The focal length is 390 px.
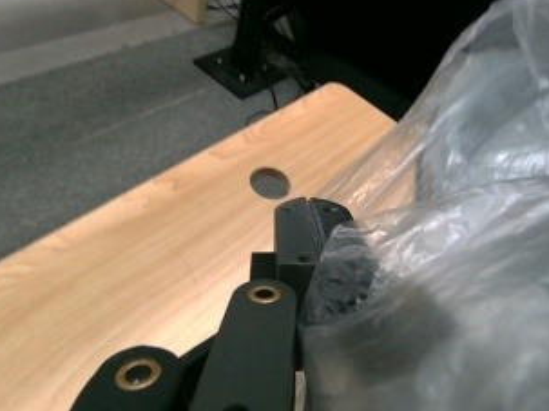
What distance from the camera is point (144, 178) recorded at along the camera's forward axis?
1.260 m

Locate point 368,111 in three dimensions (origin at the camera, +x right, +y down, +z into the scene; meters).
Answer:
(0.144, -0.144, 0.602)

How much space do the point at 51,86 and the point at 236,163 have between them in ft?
4.228

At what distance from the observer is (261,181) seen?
0.468 metres

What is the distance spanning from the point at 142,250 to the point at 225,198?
10.9 centimetres

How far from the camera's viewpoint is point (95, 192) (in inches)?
46.84

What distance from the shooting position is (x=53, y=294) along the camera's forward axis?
0.336 meters

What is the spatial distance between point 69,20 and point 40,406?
6.098 ft

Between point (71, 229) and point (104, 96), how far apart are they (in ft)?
4.064

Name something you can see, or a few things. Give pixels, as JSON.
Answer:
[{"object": "film", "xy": [504, 263]}]

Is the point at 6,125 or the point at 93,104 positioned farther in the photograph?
the point at 93,104

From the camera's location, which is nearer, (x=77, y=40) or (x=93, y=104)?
(x=93, y=104)

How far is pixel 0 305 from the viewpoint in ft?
1.052

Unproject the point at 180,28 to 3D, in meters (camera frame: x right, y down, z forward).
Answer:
(-0.443, -0.836, 1.849)

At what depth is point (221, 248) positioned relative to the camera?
0.400 meters

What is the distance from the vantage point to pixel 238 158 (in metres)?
0.483

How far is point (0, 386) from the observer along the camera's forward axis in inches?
11.29

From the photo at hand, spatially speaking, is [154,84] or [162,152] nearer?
[162,152]
